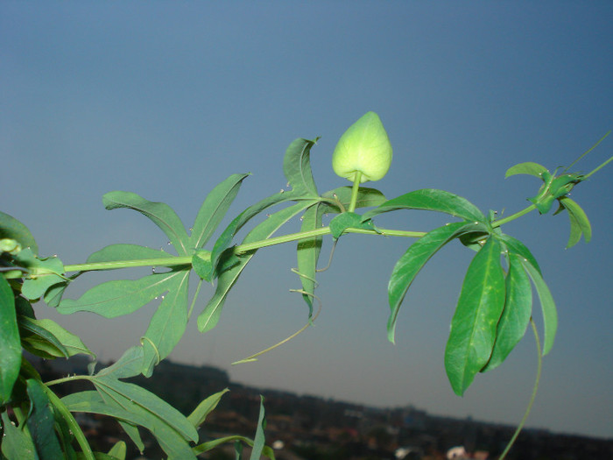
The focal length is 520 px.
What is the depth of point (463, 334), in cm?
17.4
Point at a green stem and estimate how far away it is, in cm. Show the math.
Location: (237, 248)
Opposite edges: (64, 269), (424, 232)
Size in pixels = √((424 − 64)² + (269 − 232)²) = 362 px
Actual size ≈ 13.7 cm
Depth = focal length × actual size / size in pixels = 520 × 13.7 / 362 = 19.7 cm
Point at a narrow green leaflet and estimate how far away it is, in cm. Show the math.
Location: (475, 318)
Opposite edges: (457, 393), (494, 237)
Size in pixels = √((494 − 457)² + (393 − 237)²) = 160 px
Actual size ≈ 5.3 cm
Depth = focal length × actual size / size in pixels = 520 × 5.3 / 160 = 17.2 cm
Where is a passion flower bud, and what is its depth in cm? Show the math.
Location: (363, 150)
Opposite edges: (350, 180), (377, 115)
Size in pixels = √((377 − 350)² + (180 − 115)²) = 70 px
Actual size ≈ 2.9 cm
Depth = focal length × actual size / size in pixels = 520 × 2.9 / 70 = 21.5 cm
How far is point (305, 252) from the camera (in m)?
0.244
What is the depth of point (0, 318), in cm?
15.3
